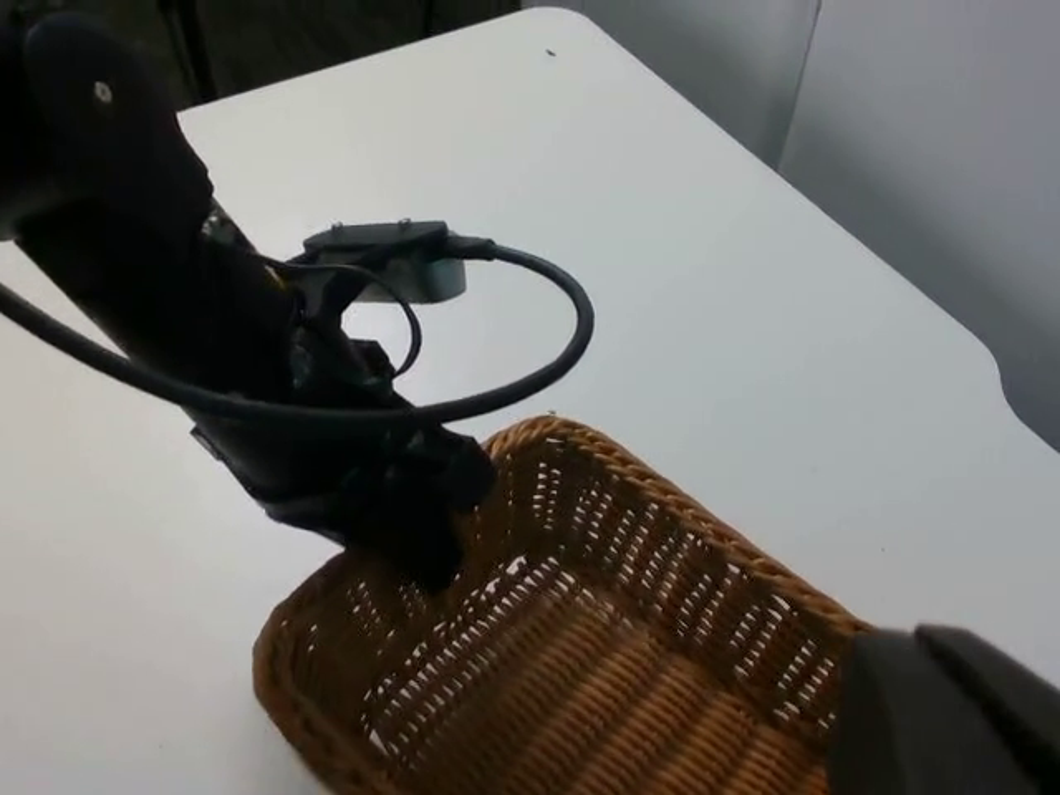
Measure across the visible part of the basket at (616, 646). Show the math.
True span ≈ 23.9 cm
Opposite edges: (279, 606), (840, 606)
Span in the image = 840 − 279 = 561 px
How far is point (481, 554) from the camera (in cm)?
50.2
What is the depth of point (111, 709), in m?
0.459
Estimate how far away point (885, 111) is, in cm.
71.5
